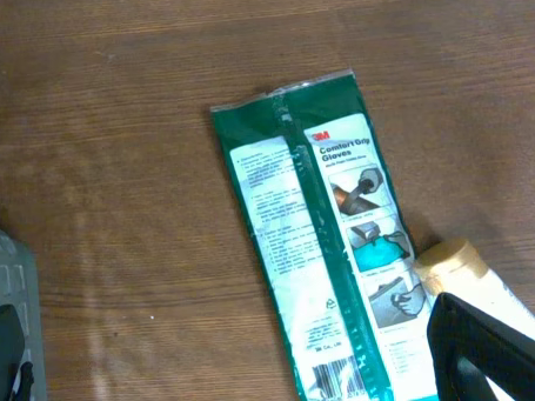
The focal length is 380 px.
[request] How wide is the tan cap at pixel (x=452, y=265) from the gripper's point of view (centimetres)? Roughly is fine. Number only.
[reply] 5
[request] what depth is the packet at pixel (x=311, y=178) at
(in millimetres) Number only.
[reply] 339
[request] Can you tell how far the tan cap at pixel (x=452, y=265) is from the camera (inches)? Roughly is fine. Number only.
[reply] 12
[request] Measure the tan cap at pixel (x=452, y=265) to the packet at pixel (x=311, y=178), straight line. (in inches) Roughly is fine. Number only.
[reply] 5
